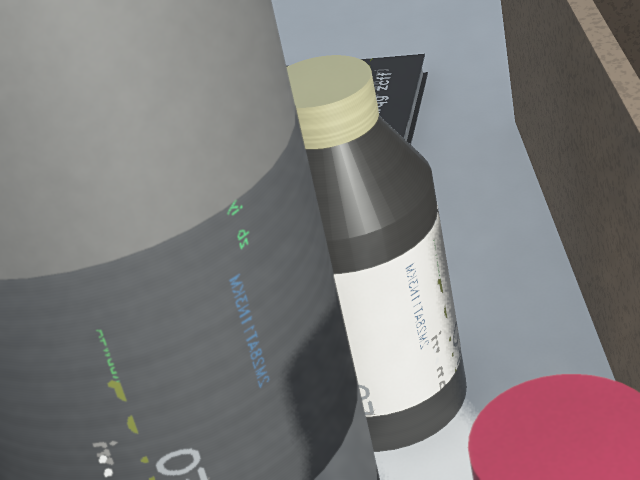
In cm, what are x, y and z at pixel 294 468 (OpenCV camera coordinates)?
(-0.5, 4.8, 27.3)

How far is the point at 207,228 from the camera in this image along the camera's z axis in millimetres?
235

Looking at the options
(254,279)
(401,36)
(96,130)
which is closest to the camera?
(96,130)

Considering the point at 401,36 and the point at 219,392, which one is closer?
the point at 219,392

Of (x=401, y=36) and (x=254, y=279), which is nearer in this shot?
(x=254, y=279)

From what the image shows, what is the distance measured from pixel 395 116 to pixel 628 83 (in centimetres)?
23.8

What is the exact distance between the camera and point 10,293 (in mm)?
233

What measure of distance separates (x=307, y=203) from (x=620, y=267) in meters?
0.128

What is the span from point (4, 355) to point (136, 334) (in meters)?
0.026

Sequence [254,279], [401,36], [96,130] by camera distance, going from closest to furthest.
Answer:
[96,130] < [254,279] < [401,36]

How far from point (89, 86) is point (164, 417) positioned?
7.1 cm

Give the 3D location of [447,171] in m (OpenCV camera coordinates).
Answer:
(0.052, -0.028, 0.527)

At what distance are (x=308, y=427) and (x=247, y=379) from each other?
0.025 meters

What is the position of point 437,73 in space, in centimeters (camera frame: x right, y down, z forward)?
(5.5, -7.7, 59.9)

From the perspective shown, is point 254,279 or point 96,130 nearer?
point 96,130

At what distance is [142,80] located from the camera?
0.708 ft

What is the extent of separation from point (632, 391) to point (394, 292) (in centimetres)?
16.9

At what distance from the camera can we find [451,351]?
396mm

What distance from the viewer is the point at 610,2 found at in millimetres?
514

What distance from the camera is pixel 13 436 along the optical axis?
10.17 inches

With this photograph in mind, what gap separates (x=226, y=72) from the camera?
9.00 inches

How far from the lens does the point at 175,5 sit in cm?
21.5

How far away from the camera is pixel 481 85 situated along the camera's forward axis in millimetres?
581
